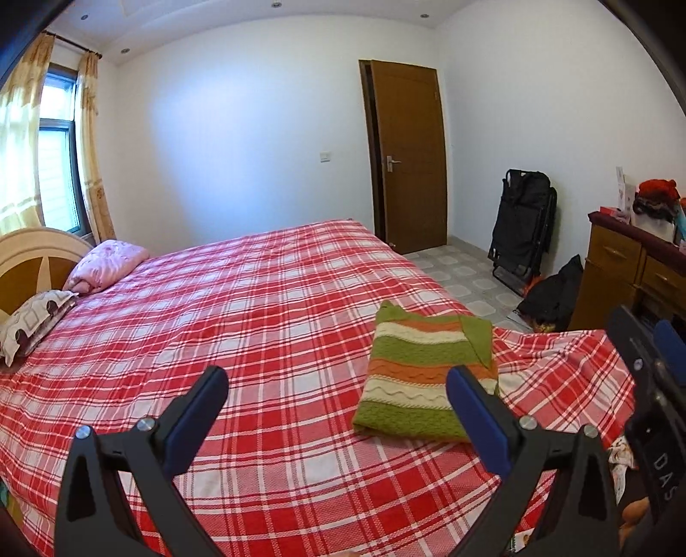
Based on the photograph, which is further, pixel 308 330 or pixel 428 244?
pixel 428 244

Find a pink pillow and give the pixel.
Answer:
(107, 268)

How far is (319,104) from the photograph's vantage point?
1.93 meters

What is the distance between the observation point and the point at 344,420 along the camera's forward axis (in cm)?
34.3

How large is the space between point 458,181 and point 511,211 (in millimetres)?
926

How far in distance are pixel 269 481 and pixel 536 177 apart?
2.15m

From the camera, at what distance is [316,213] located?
2334 mm

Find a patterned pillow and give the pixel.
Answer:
(37,319)

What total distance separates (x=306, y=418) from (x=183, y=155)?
2.37 m

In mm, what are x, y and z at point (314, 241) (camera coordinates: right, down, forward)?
(-88, -218, 1092)

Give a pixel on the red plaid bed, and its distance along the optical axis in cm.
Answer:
(257, 326), 58.7 cm

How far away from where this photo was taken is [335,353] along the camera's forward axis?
0.48m

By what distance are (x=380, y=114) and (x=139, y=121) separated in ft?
7.26

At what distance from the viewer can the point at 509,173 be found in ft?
5.31

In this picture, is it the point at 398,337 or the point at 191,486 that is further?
the point at 398,337

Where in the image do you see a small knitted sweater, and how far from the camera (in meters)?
(422, 371), 0.354 meters

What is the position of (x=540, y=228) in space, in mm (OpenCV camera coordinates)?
(1402, -448, 1370)

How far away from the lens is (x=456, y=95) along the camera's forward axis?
1.89 metres

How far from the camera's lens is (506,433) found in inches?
2.41

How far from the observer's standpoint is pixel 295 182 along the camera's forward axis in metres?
2.18

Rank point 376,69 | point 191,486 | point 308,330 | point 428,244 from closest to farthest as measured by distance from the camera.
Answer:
point 191,486
point 308,330
point 376,69
point 428,244
